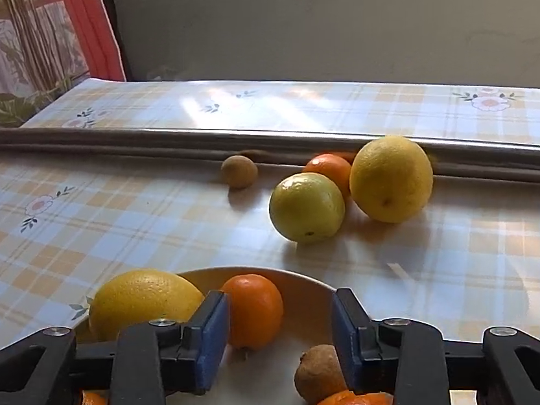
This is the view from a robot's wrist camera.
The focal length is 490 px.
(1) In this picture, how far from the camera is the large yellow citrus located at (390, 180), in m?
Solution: About 0.30 m
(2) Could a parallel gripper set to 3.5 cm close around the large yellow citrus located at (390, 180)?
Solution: No
